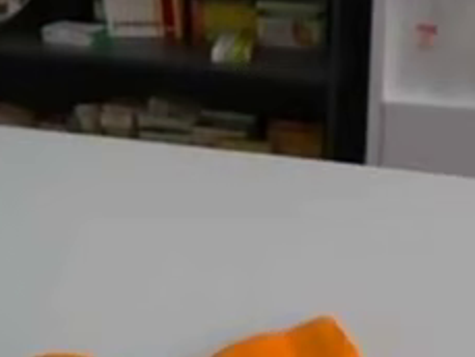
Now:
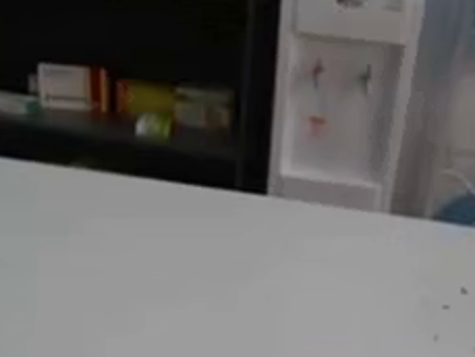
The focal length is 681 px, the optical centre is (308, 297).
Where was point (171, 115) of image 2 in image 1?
[252, 34]
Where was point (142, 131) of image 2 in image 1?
[219, 57]
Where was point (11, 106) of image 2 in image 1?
[76, 38]
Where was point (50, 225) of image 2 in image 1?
out of view
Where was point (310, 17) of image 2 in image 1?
out of view
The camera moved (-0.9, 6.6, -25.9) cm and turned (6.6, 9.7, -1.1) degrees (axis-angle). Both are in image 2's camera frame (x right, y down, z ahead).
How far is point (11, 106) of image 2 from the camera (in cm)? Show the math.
Match in image 1: (76, 38)
Lens distortion: small
Without the rotation = (76, 38) rotated by (-6.6, -9.7, 1.1) degrees = (-45, 103)
Parallax in x = -45 - 11 = -56 px
Pixels from centre = -45 - 308 = -353 px
Depth = (focal length × move right - pixels from centre × move ahead) / parallax = (681 × (-0.9) - (-353) × (-25.9)) / (-56) = (-612.9 - 9142.7) / (-56) = -9755.6 / (-56) = 174.2 cm
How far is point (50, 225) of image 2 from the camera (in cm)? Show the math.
Match in image 1: out of view, so can't triangulate
Depth ≈ 56.2 cm
